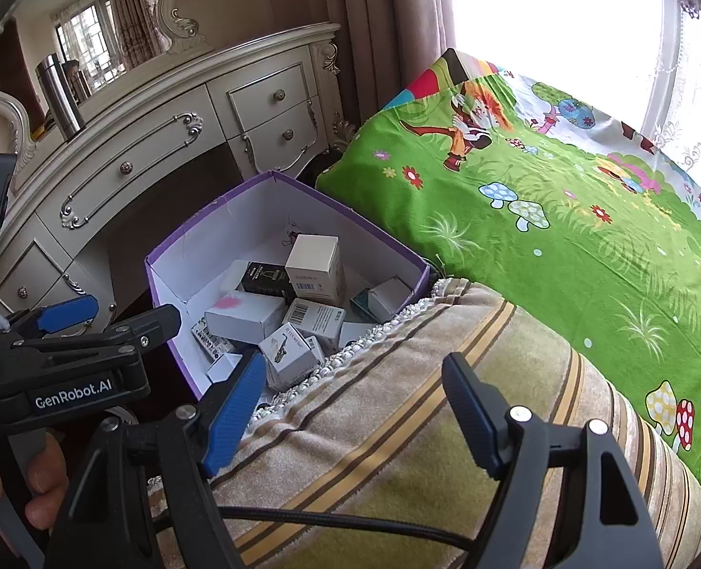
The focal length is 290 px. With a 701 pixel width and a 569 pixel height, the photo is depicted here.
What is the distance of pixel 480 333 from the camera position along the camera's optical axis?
6.41 inches

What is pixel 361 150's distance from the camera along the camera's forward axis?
357 millimetres

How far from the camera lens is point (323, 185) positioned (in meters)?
0.386

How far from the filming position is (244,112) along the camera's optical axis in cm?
52.5

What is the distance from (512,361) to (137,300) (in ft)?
4.408

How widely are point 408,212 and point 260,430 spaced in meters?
0.260

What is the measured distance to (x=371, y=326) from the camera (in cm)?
31.8

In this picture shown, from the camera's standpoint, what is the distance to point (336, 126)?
0.738m

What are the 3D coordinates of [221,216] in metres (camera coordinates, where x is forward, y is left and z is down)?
(0.403, 0.196, -0.102)

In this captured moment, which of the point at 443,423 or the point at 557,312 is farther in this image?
the point at 557,312

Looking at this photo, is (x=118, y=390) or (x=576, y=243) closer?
(x=118, y=390)

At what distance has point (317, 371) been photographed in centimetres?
17.5

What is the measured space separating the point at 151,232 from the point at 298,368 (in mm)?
1001

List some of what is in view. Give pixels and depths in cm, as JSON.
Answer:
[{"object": "purple cardboard box", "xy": [170, 247], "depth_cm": 36.0}, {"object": "ornate cream dresser", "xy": [160, 137], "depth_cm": 44.5}, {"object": "striped cushion", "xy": [398, 455], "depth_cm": 11.0}, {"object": "green cartoon sheet", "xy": [540, 218], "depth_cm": 29.4}, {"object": "saxophone drawing", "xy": [279, 355], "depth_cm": 27.2}, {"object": "pink blot", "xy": [227, 303], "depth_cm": 35.7}]

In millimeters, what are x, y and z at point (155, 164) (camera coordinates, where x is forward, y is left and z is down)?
(471, 409, -245)

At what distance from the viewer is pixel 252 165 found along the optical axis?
0.625 m

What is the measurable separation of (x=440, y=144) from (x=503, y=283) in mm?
248

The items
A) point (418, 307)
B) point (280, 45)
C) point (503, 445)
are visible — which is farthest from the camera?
point (280, 45)
